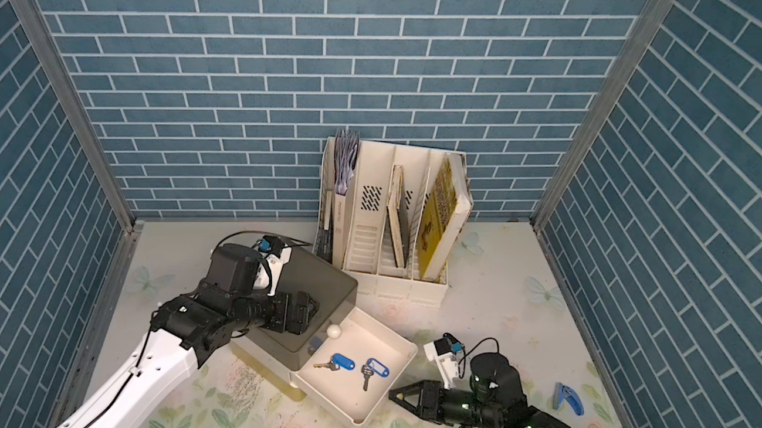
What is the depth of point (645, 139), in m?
0.88
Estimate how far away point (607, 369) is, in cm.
100.1
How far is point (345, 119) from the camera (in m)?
1.03
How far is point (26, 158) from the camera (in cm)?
84.2
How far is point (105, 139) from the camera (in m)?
1.06
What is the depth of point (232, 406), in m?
0.89
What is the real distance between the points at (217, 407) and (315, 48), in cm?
77.2
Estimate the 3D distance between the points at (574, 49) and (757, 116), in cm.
36.1
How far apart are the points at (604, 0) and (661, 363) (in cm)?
70.8
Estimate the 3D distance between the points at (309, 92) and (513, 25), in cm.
43.4
